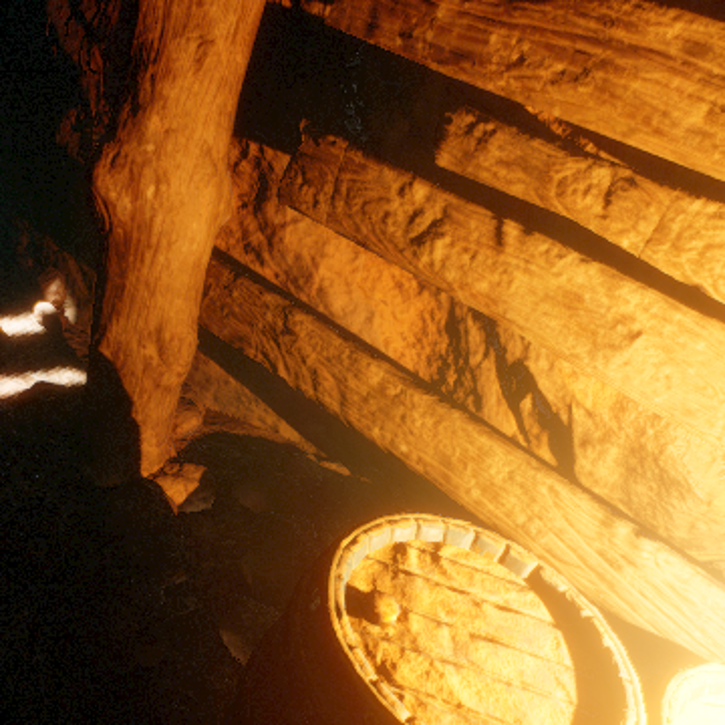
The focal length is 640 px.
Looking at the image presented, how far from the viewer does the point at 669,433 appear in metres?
2.04

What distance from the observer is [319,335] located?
2.13 meters

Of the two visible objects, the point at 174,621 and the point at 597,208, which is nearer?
the point at 597,208

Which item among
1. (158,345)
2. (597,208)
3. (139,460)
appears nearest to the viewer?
(597,208)

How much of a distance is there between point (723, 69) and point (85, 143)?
2682 mm

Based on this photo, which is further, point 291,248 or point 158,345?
point 291,248

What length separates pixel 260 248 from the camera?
2.84m

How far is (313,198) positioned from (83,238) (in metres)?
1.77

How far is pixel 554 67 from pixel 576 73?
0.18ft

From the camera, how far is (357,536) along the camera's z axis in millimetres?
1193

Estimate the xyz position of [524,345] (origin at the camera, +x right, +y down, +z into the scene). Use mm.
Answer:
(534, -37, 2260)

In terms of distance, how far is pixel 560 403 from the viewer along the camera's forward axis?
7.28 ft

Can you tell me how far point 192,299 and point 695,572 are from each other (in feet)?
5.64

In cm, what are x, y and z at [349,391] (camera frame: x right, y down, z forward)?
(-5, 11, 210)

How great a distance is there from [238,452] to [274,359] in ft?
3.08

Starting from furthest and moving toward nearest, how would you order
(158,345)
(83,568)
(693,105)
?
(158,345), (83,568), (693,105)

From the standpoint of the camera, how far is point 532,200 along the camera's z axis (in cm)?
175

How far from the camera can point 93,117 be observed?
3128 millimetres

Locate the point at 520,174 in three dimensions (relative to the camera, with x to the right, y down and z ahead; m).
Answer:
(0.38, -0.45, 1.74)

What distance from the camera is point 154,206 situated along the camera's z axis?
2.02m

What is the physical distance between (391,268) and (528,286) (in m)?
0.98

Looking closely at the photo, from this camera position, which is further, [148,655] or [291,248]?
[291,248]

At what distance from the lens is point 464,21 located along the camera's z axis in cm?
176
